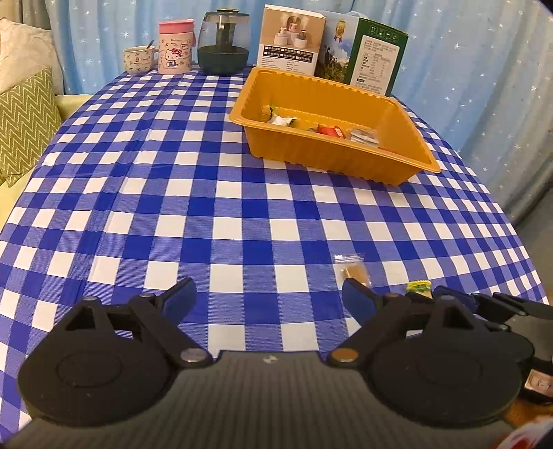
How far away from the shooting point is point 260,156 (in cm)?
32.5

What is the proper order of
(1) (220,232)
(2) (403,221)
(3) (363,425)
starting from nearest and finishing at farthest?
(3) (363,425)
(1) (220,232)
(2) (403,221)

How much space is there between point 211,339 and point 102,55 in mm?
1212

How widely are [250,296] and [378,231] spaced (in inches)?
6.44

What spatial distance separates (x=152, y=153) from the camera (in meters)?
0.306

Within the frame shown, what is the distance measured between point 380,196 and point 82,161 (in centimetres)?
40.7

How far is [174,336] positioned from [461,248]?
1.169 feet

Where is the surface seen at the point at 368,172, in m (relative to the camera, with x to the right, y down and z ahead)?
(0.130, -0.061, 0.319)

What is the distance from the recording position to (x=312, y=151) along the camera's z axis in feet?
0.979

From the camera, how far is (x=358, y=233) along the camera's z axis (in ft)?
0.878

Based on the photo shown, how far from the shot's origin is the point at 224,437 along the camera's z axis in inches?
1.36

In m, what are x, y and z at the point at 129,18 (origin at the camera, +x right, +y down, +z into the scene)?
(-0.522, -0.748, 0.636)

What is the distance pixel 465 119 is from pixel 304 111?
82.4 centimetres

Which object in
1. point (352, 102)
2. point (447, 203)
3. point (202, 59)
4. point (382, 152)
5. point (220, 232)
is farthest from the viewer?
point (202, 59)

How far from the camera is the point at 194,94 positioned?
442 millimetres

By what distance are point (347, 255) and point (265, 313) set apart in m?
0.103

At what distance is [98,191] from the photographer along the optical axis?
0.818 ft

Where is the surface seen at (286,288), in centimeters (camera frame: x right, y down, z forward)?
(1.5, 6.0, 21.4)

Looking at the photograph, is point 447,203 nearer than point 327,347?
No

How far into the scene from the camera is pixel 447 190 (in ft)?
1.184

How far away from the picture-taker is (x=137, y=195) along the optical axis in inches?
10.09

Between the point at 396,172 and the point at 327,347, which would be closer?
the point at 327,347

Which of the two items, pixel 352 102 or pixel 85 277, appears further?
pixel 352 102
